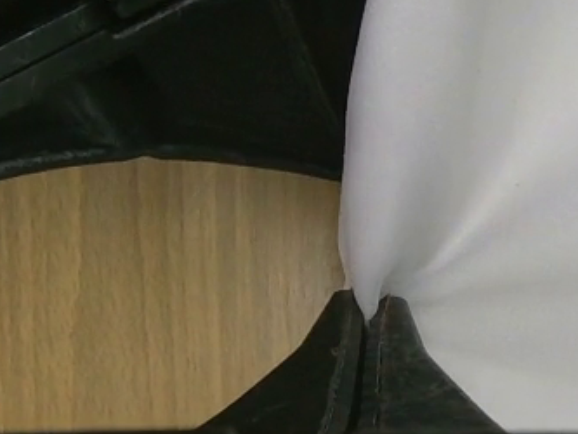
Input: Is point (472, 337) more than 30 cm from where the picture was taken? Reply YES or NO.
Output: NO
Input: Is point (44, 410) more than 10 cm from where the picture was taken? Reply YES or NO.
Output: YES
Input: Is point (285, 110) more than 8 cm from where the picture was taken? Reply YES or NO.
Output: YES
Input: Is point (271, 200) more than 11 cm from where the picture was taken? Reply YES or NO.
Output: YES
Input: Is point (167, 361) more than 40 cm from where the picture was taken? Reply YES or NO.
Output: NO
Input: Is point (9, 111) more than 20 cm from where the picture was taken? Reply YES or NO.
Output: NO
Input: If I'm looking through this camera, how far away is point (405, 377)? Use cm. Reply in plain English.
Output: 9.3 cm from the camera.
